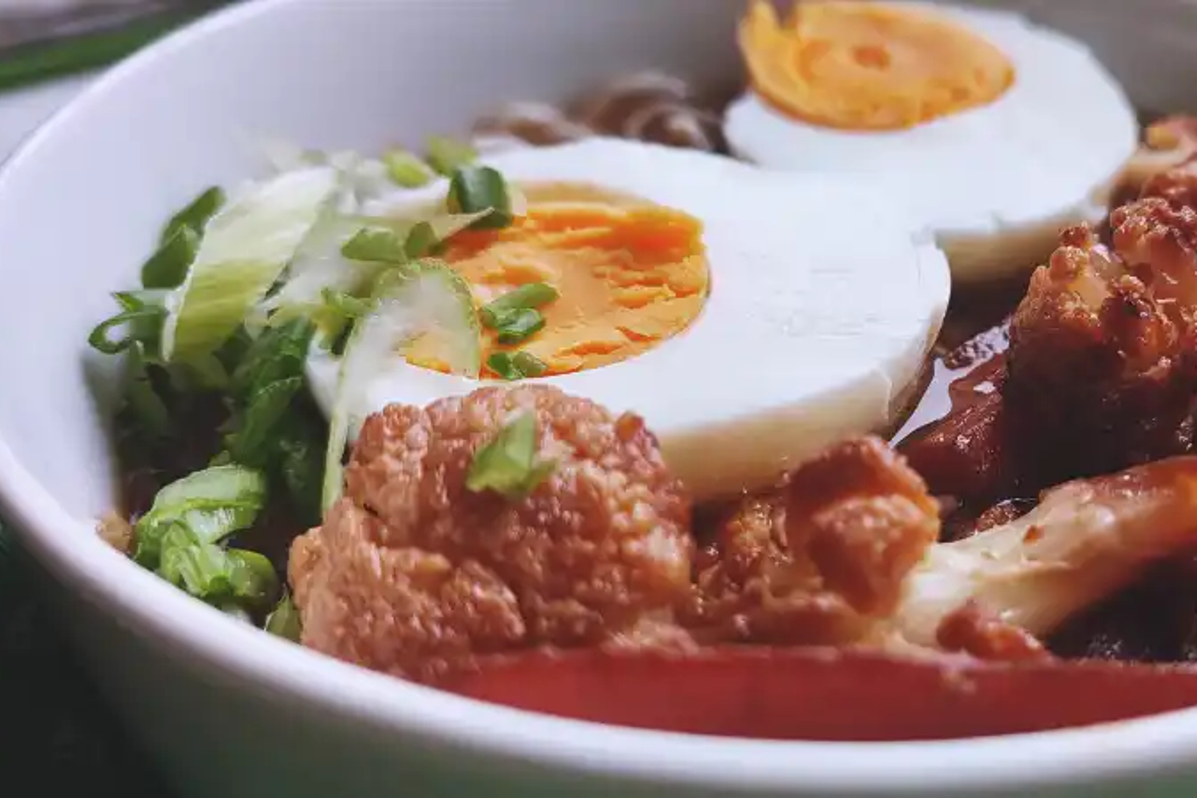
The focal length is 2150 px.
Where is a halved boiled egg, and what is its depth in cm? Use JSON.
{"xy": [697, 304], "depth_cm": 18.6}
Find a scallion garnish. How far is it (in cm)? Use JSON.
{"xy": [199, 509], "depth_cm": 16.9}
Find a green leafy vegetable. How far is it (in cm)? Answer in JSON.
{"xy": [389, 337], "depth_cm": 17.7}
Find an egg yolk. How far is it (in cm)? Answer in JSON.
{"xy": [591, 272], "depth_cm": 19.1}
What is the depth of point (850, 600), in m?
0.144
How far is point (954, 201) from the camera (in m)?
0.206
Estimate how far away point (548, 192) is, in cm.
20.2
